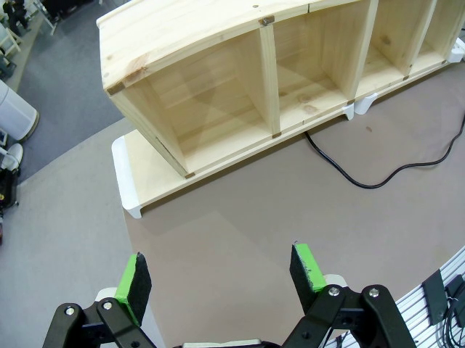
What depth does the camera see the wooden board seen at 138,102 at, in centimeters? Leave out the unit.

34.6

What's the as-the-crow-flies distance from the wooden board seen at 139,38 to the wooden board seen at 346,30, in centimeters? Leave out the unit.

34.4

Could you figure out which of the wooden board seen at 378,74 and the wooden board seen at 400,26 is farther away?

wooden board seen at 378,74

